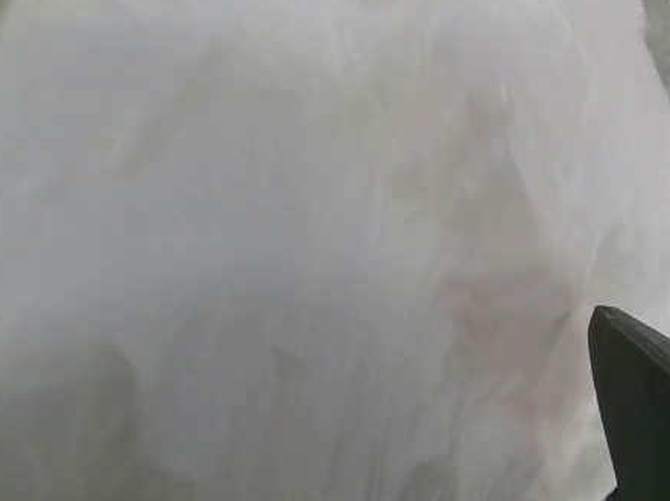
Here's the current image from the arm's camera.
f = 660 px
How far forward is the gathered plastic bag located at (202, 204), measured from the fingertips along where the gripper points? The gathered plastic bag: 5.1 cm.
need to line the fingers up with the gathered plastic bag, which way, left or right? Left for the gathered plastic bag.
